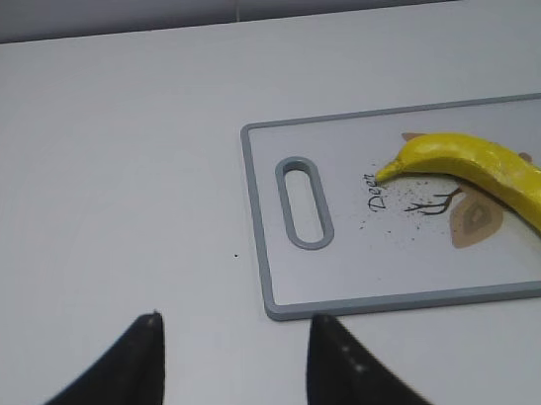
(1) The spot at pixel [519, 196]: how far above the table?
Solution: The spot at pixel [519, 196] is 2.5 cm above the table.
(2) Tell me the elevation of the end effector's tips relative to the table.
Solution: The tool tip's height over the table is 21.0 cm.
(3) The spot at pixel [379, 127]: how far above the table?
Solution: Relative to the table, the height of the spot at pixel [379, 127] is 0.0 cm.
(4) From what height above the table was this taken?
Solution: The lens's height over the table is 32.3 cm.
